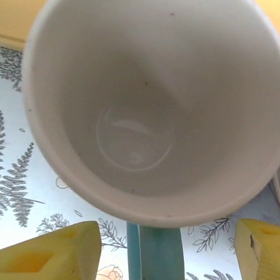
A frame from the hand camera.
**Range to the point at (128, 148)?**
16.0 cm.

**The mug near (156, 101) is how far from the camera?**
15.3 cm.

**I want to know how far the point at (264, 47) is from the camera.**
8.6 cm.

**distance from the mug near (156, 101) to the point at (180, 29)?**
5.5 cm.

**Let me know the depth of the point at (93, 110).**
14.4 cm.

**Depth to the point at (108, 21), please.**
9.3 cm.

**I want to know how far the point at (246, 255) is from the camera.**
8.1 cm.

